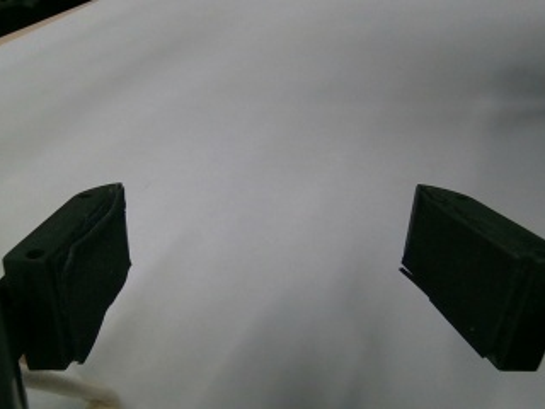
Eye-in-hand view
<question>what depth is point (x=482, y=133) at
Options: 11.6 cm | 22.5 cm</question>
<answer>22.5 cm</answer>
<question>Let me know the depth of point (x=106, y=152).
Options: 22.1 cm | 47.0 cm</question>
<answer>22.1 cm</answer>
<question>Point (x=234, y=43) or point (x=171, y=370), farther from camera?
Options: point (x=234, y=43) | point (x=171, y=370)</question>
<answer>point (x=234, y=43)</answer>
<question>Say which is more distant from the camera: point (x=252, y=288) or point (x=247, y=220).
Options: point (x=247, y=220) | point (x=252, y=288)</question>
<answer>point (x=247, y=220)</answer>
